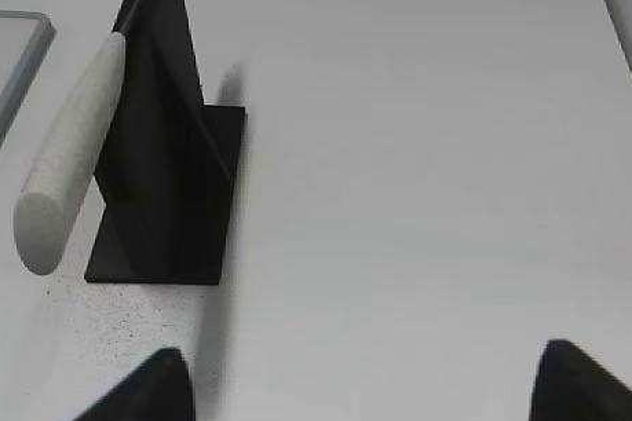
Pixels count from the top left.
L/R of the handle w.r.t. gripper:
left
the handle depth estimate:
9.9 inches
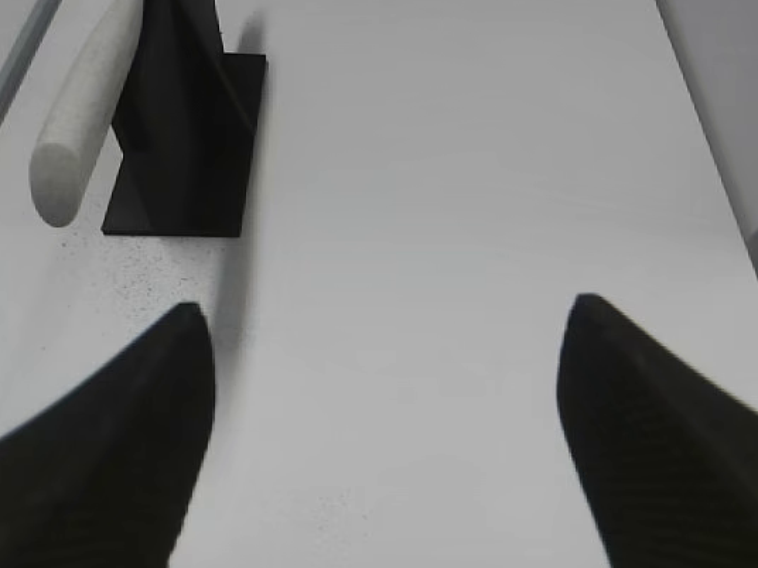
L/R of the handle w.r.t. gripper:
left
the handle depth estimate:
9.8 inches
